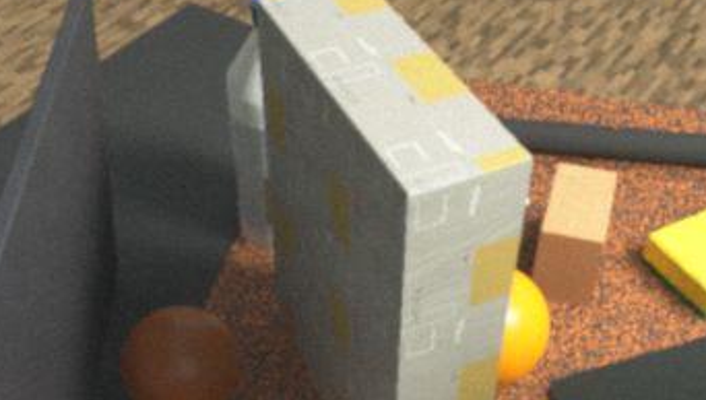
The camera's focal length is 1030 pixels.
Query: what is distance of the box at <389, 231> to the camera
Measure in cm. Number only.
Result: 42.1
Query: How far apart, point to point, are the box at <389, 231> and the phone at <694, 394>? Measure in cm. Number only.
Result: 26.9
Query: Say which is more distant from the camera: the phone at <694, 394> or the spot at <616, 116>.
Result: spot at <616, 116>
Query: Estimate the real-world distance between the ball at <180, 365> and the spot at <300, 126>. Measure in cm. Number only.
Result: 14.8
Query: So how far away from us is the spot at <273, 335> in this picture? Measure in cm. Number only.
Result: 63.7
